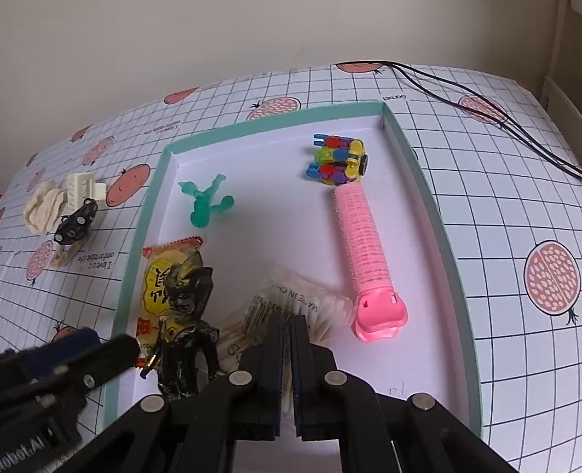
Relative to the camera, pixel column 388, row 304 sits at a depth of 144 mm.
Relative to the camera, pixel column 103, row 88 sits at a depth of 445 mm.
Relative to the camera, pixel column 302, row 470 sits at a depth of 126 mm.
